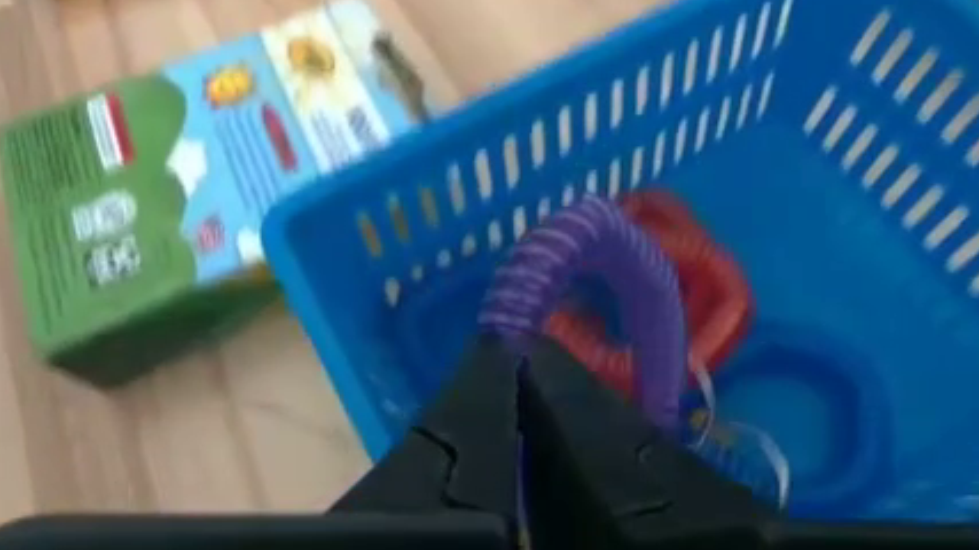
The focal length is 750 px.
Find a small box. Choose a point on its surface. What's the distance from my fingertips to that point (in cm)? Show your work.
Where the fingertips would meet: at (523, 364), depth ≈ 10.9 cm
Small box: at (150, 168), depth ≈ 18.8 cm
Forward = object depth - fingertip depth = 18.8 - 10.9 = 7.9 cm
Right of the fingertips ≈ -8.7 cm
Down from the fingertips ≈ -3.6 cm
Total distance = √(forward² + right² + down²) = √(7.9² + (-8.7)² + (-3.6)²) = 12.3 cm
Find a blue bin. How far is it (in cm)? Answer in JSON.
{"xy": [941, 189], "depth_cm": 17.2}
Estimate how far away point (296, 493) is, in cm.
17.2
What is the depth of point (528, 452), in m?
0.09
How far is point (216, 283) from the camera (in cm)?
17.1
